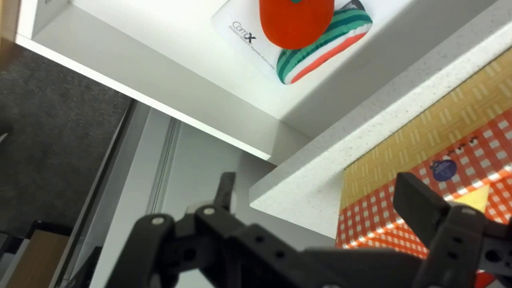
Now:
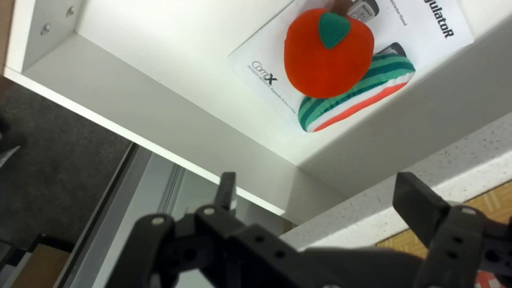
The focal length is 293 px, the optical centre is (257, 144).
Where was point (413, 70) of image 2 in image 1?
[370, 22]
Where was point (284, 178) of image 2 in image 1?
[268, 129]
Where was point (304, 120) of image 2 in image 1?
[281, 72]
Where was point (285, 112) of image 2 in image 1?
[264, 68]
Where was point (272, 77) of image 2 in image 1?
[251, 36]
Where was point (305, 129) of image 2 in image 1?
[283, 81]
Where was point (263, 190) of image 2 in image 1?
[250, 139]
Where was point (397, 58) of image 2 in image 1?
[356, 11]
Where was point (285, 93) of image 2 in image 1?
[263, 50]
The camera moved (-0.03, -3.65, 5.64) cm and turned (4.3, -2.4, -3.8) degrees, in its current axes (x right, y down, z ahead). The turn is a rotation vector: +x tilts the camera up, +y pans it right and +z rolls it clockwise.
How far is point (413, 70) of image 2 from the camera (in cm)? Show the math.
Same point in image 1: (370, 22)
Lens distortion: small
Without the rotation = (370, 22) rotated by (-4.3, 2.4, 3.8) degrees = (388, 53)
Parallax in x = 388 − 413 = -25 px
Pixels from centre = 388 − 257 = 131 px
Depth = (focal length × move right − pixels from centre × move ahead) ÷ parallax = (293 × (-0.03) − 131 × 5.64) ÷ (-25) = (-8.79 − 738.84) ÷ (-25) = -747.63 ÷ (-25) = 29.9 cm
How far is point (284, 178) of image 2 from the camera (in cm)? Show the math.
Same point in image 1: (268, 129)
Lens distortion: small
Without the rotation = (268, 129) rotated by (-4.3, 2.4, 3.8) degrees = (281, 152)
Parallax in y = 152 − 178 = -26 px
Pixels from centre = 152 − 144 = 8 px
Depth = (focal length × move down − pixels from centre × move ahead) ÷ parallax = (293 × (-3.65) − 8 × 5.64) ÷ (-26) = (-1069.45 − 45.12) ÷ (-26) = -1114.57 ÷ (-26) = 42.9 cm
